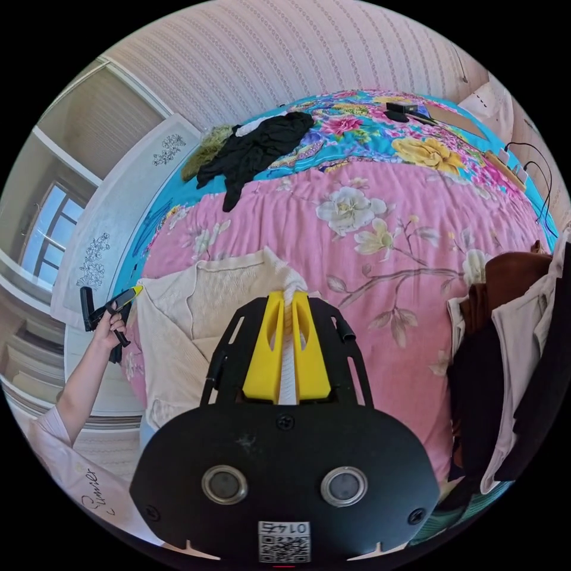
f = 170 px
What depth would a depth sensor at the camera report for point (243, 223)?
about 37.0 cm
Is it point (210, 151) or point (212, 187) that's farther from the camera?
point (210, 151)
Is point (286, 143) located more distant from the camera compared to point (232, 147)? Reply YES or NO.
NO
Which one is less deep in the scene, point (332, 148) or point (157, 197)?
point (332, 148)
